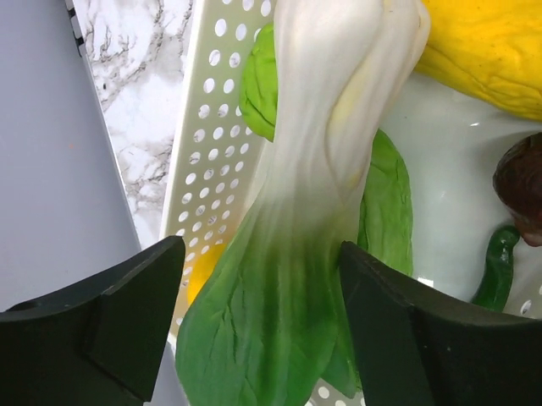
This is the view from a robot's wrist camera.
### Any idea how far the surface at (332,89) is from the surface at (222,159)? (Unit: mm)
It comes to 120mm.

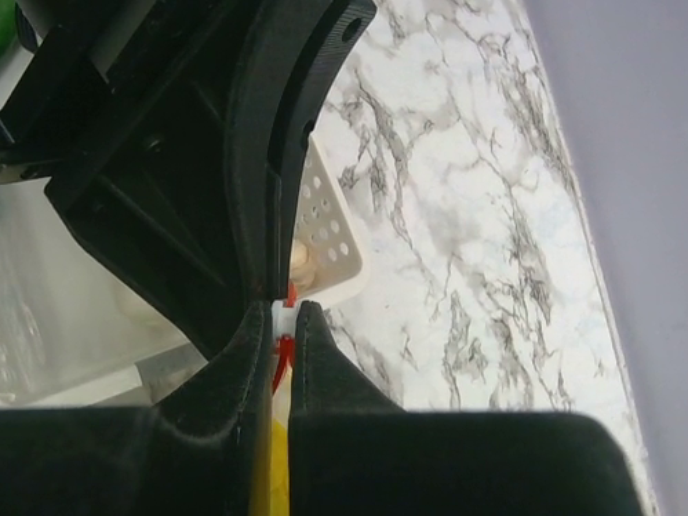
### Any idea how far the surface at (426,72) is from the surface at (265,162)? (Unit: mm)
It comes to 389mm.

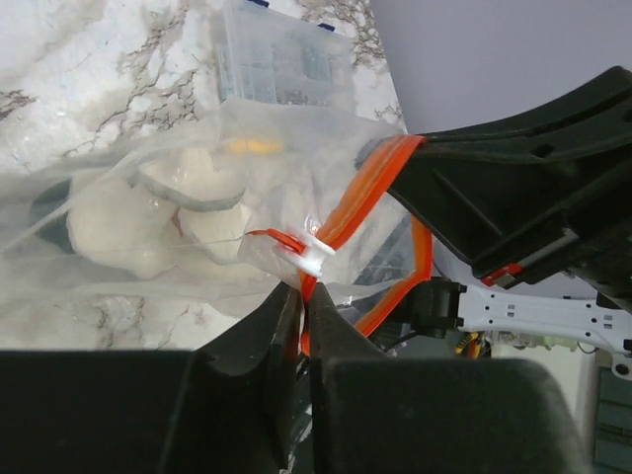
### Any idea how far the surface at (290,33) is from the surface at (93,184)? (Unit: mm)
It comes to 282mm.

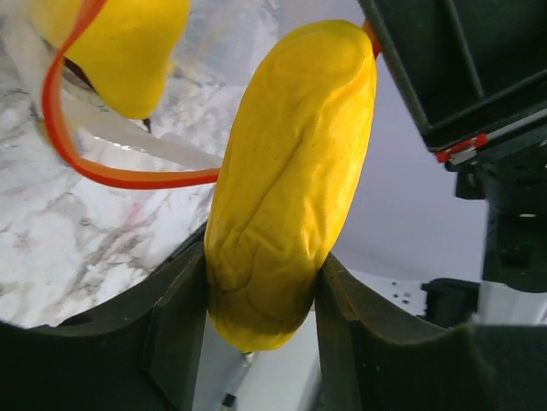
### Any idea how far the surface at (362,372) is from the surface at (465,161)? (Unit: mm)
It comes to 117mm.

